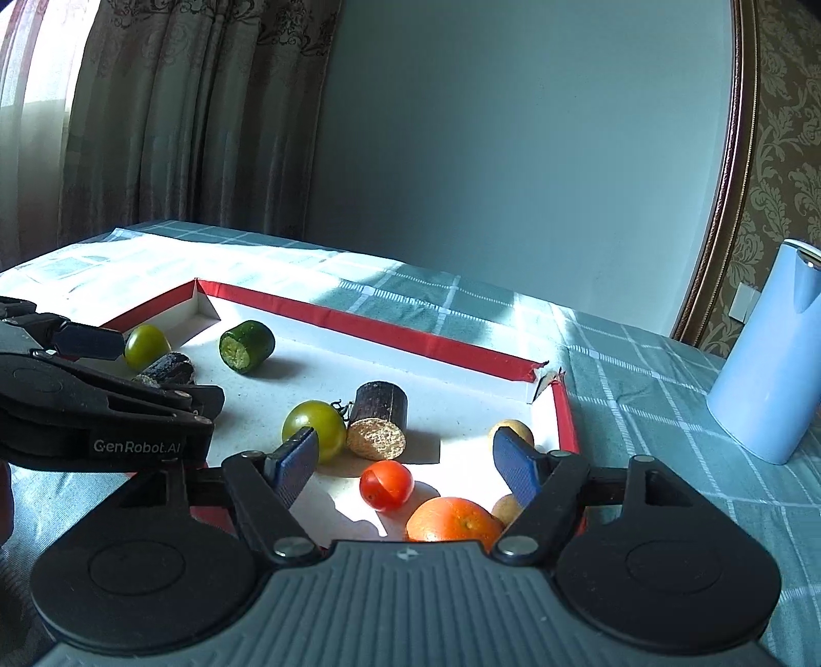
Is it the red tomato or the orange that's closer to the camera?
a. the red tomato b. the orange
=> b.
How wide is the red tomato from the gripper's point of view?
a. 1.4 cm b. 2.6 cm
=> b.
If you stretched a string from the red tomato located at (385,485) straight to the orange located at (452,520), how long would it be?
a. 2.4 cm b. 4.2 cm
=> b.
